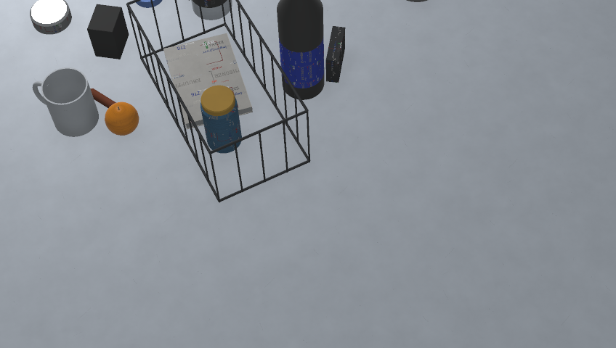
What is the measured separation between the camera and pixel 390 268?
190.0cm

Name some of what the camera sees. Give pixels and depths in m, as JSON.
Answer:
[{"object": "box", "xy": [335, 54], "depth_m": 2.077}, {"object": "mug", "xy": [67, 90], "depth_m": 2.084}]

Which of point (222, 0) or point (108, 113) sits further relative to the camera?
point (222, 0)

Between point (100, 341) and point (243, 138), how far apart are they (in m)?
0.448

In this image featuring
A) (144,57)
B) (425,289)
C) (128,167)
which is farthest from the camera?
(144,57)

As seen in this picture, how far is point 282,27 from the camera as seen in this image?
1.937 meters

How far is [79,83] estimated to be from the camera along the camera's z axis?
2063 millimetres

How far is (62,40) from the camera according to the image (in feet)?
7.241

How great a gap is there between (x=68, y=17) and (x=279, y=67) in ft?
1.833

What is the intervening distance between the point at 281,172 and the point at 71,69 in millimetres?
464

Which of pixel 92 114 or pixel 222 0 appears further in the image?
pixel 222 0

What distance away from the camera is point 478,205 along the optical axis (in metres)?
1.967

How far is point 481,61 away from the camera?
215.1 centimetres

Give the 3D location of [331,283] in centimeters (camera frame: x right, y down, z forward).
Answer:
(4.4, 20.3, 188.6)

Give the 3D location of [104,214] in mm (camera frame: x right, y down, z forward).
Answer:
(-392, 78, 1976)

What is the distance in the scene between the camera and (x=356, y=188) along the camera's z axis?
1.993 metres

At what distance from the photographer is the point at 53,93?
6.758 feet

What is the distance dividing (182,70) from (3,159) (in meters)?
0.404
